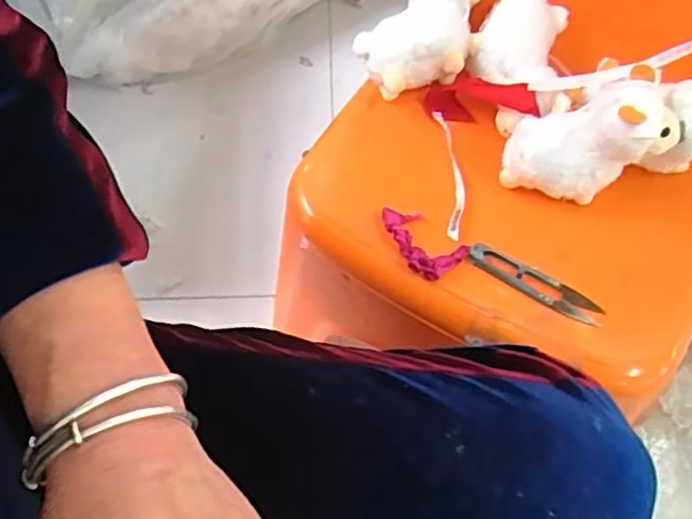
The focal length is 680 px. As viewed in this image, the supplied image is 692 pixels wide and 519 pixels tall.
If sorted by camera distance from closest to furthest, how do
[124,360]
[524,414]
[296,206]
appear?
[124,360] < [524,414] < [296,206]

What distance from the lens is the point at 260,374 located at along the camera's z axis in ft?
1.103

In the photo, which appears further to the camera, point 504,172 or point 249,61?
point 249,61

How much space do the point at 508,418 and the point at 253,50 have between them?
0.819 m

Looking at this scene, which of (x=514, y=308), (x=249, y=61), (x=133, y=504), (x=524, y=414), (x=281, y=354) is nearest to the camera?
(x=133, y=504)

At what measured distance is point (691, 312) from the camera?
0.497m

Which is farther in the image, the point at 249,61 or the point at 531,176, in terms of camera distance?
the point at 249,61

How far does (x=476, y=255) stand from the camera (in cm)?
51.0

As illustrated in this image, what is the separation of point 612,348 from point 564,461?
202mm

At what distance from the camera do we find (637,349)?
47.8 centimetres

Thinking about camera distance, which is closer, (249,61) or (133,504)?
(133,504)

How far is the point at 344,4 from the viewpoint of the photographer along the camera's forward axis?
108.8cm

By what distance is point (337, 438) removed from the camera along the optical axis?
1.022 feet

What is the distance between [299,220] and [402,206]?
83 millimetres

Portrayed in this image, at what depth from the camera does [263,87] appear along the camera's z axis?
3.324ft

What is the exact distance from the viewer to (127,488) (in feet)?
0.768

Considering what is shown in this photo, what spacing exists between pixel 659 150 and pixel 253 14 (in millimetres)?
646

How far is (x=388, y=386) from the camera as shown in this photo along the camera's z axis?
1.070 ft

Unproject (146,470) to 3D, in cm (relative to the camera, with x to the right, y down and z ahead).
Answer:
(-7.1, 7.5, 24.1)

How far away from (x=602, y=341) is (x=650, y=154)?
14.2cm

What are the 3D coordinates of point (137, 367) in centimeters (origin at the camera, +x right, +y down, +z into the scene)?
(-8.1, 4.2, 26.4)

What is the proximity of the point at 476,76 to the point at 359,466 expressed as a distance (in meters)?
0.379

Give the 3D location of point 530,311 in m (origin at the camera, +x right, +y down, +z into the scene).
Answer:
(0.132, 0.037, 0.485)
